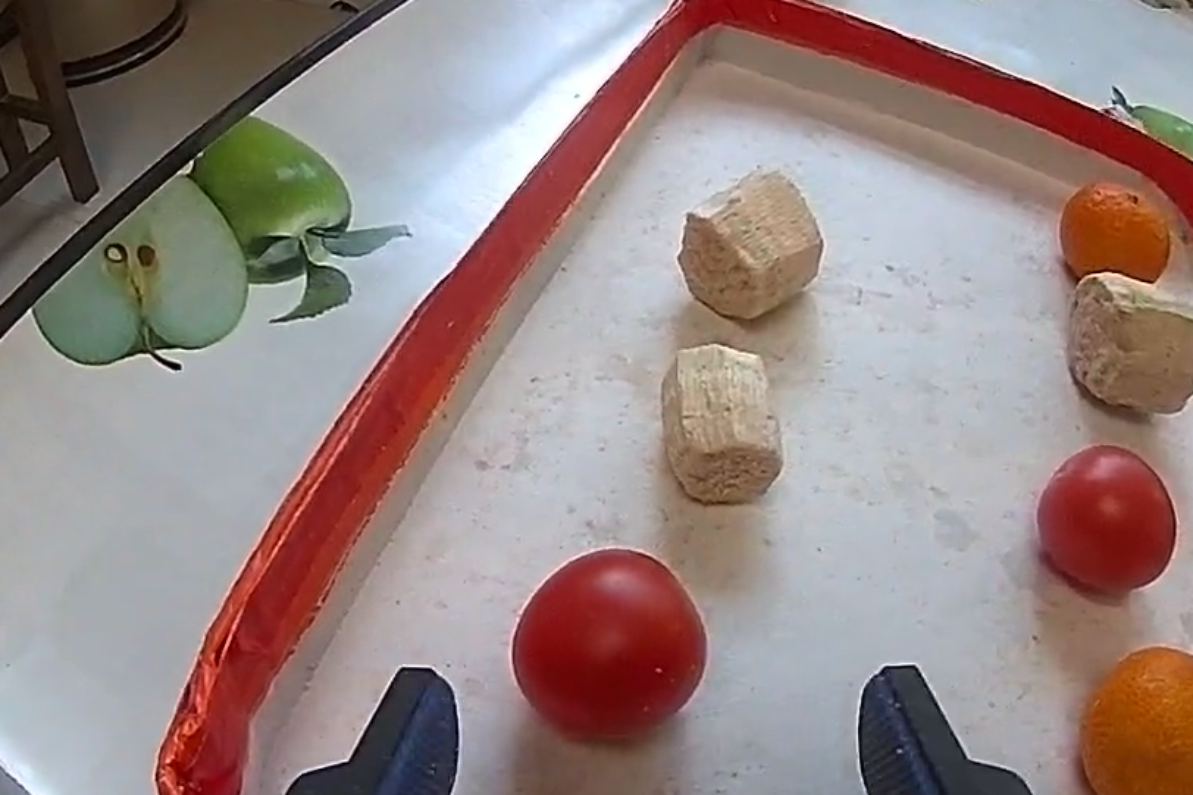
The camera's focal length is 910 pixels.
Suppose the picture is shown in a mirror. Does the small orange near (1112, 228) then appear on the left? Format: JSON
=> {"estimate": "yes"}
Exchanging the green fruit near (272, 188) with the red tomato near (607, 639), does the green fruit near (272, 188) travel toward the image's right or left side? Format: JSON
=> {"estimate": "right"}
Which half, bottom or top, does the green fruit near (272, 188) occupy after the frame is given a three-quarter turn clockwise? Format: JSON
=> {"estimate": "bottom"}
Starting from the centre of the picture, which direction leads away from the small orange near (1112, 228), right or left? Format: JSON
=> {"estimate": "left"}
If the photo were rotated 90 degrees clockwise, which would be further left: the small orange near (1112, 228) or the red tomato near (607, 639)? Format: JSON
=> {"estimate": "the red tomato"}
If pixel size alone were used to judge real size, would that method underestimate or overestimate the small orange near (1112, 228) relative to the red tomato near (607, 639)? Format: JSON
=> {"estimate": "underestimate"}
